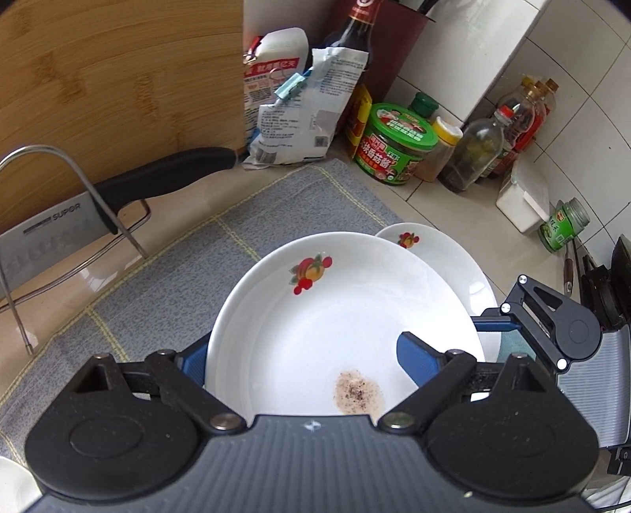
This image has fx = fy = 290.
the grey cloth at (x=299, y=220) z distance from camera - 309 millimeters
the spot at pixel (x=137, y=322) z distance from camera - 204 millimeters
the worktop at (x=452, y=205) z distance from camera - 431 millimeters
the spot at pixel (x=299, y=223) z distance from camera - 308 millimeters
the spot at pixel (x=335, y=255) z distance from camera - 174 millimeters
the spot at pixel (x=167, y=311) z distance from camera - 218 millimeters
the spot at pixel (x=299, y=223) → the worktop at (x=452, y=205) length - 276 millimeters
camera depth of the spot at pixel (x=540, y=333) - 155 millimeters
